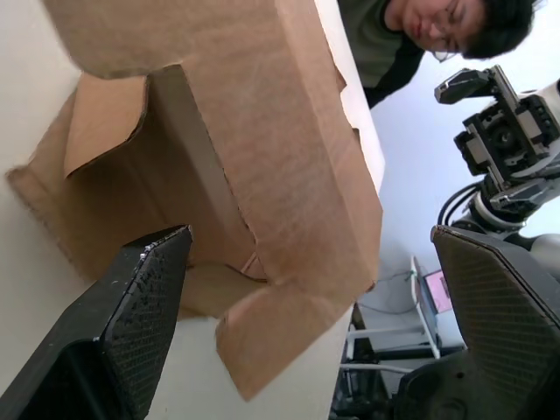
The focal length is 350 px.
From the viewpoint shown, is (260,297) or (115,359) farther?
(260,297)

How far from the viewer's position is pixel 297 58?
0.303 ft

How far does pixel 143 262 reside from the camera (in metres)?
0.068

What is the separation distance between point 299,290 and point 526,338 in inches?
2.20

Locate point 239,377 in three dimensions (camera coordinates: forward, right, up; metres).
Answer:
(0.094, -0.012, -0.047)

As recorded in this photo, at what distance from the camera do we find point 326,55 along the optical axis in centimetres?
12.3

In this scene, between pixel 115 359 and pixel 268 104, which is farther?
pixel 268 104

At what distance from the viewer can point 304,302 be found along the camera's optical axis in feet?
0.338

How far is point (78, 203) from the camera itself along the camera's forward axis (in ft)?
0.361

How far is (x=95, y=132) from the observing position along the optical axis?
0.106 m

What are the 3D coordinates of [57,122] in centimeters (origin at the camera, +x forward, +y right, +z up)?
(11.3, -7.5, 2.8)

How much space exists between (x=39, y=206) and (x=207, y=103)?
0.062 m

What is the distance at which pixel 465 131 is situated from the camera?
0.873 ft

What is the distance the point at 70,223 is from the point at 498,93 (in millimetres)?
277

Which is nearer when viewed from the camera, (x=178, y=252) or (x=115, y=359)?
(x=115, y=359)

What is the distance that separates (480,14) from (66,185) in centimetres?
94.7

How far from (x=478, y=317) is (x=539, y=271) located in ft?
0.057

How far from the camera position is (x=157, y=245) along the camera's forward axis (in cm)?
7.5

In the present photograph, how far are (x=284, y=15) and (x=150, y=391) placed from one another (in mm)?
96

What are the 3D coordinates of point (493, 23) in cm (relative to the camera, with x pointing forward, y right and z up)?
(77.1, 47.6, 41.5)

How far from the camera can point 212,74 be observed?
8.1cm
